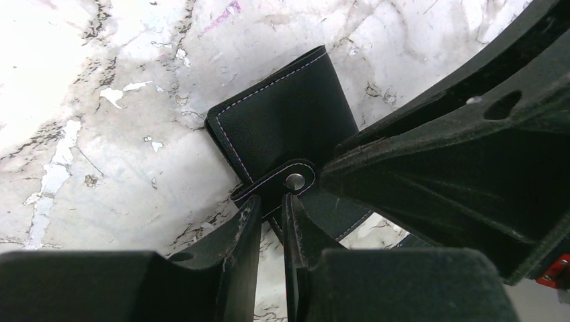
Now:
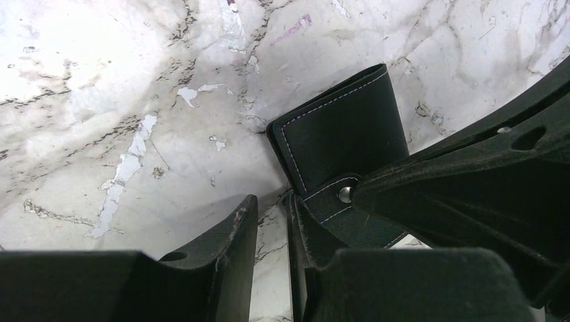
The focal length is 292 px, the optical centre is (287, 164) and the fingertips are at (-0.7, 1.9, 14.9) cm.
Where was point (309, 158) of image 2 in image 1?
[251, 146]
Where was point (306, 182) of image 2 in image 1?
[250, 171]
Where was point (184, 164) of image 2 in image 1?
[119, 168]
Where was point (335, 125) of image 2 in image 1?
[276, 112]
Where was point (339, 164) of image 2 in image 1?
[284, 150]
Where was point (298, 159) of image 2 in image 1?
[238, 149]
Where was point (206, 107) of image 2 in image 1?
[135, 107]
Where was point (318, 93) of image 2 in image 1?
[257, 82]
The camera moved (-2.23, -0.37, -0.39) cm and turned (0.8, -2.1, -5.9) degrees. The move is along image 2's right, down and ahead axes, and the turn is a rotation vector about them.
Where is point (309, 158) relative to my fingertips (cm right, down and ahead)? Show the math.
Same point in image 1: (251, 146)
Lens distortion: small
With the camera's turn undone = (251, 146) rotated by (-0.8, 2.1, 5.9) degrees = (264, 147)
Disparity in x = 264 - 309 = -45 px
Pixels from centre = 264 - 287 = -23 px
Depth = (focal length · move right - pixels from centre · move ahead) / disparity = (292 · (-2.23) - (-23) · (-0.39)) / (-45) = (-651.16 - 8.97) / (-45) = -660.13 / (-45) = 14.7 cm
Right of the camera = (x - centre x) · depth / focal length = (309 - 287) · 14.7 / 292 = 1.1 cm
Down from the camera = (y - centre y) · depth / focal length = (158 - 164) · 14.7 / 292 = -0.3 cm
Offset = (right, down, depth) - fingertips = (1.1, -0.3, 14.7) - (-0.7, 1.9, 14.9) = (1.8, -2.2, -0.2) cm
Would the fingertips close on that exact spot? no
